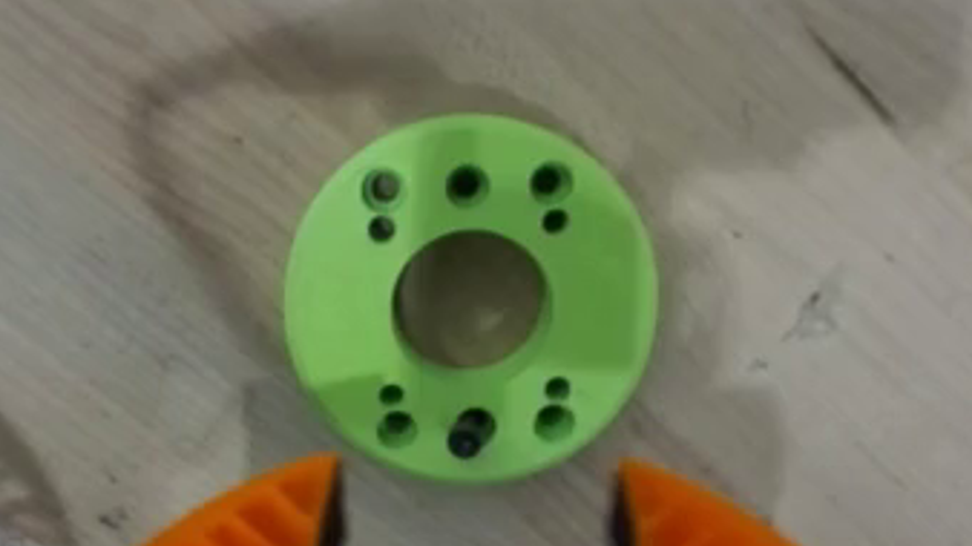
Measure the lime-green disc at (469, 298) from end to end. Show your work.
Actual size ≈ 8.6 cm
Endpoints: (286, 298), (654, 298)
Size in the image = 654 - 286 = 368 px
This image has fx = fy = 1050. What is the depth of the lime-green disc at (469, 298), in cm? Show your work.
Depth = focal length × actual size / size in the image = 1050 × 8.6 / 368 = 24.5 cm
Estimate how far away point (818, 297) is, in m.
0.268
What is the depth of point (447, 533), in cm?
28.7
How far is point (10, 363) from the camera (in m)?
0.267
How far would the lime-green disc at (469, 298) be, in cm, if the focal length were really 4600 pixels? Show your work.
Depth = focal length × actual size / size in the image = 4600 × 8.6 / 368 = 107.5 cm
